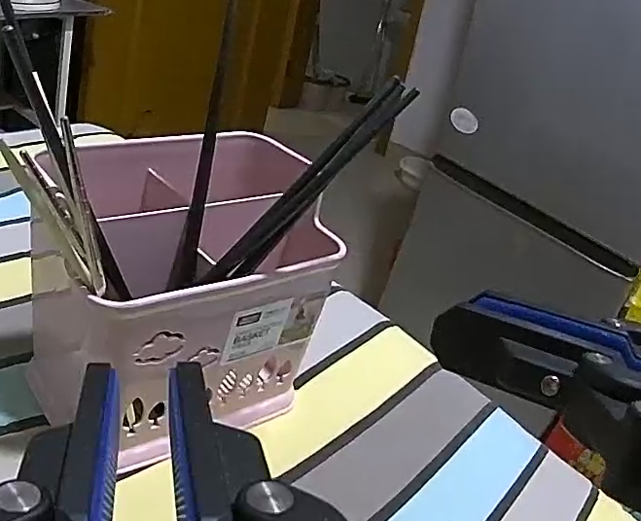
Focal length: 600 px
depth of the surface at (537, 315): 6.7 in
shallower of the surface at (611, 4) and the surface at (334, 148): The surface at (334, 148)
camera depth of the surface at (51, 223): 9.1 in
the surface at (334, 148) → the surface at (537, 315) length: 5.2 in
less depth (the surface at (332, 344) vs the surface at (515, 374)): The surface at (515, 374)
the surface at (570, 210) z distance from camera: 42.1 in
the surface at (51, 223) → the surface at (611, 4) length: 40.7 in
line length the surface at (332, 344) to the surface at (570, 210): 31.9 in
